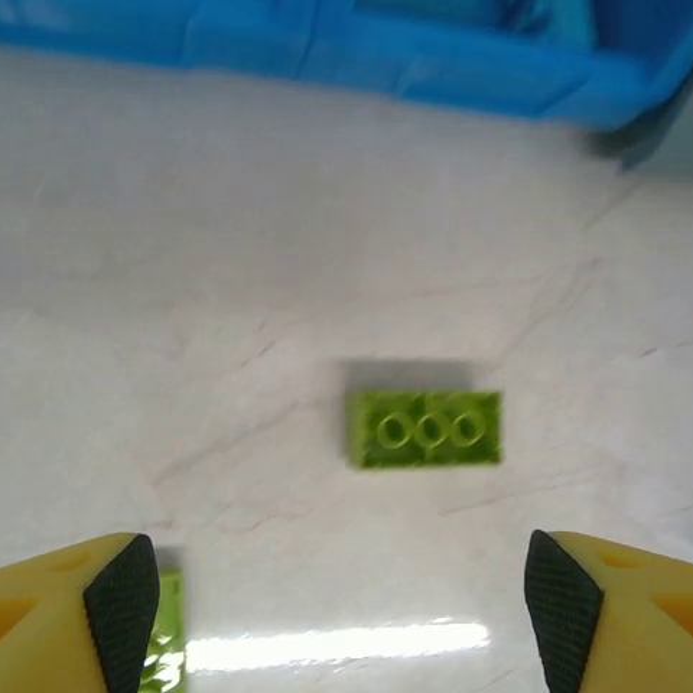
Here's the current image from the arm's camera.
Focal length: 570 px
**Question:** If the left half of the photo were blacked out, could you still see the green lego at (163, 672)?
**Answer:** no

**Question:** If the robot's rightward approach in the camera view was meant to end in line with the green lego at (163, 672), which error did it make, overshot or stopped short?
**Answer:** overshot

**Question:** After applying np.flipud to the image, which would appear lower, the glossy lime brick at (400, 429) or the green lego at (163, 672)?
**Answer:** the glossy lime brick

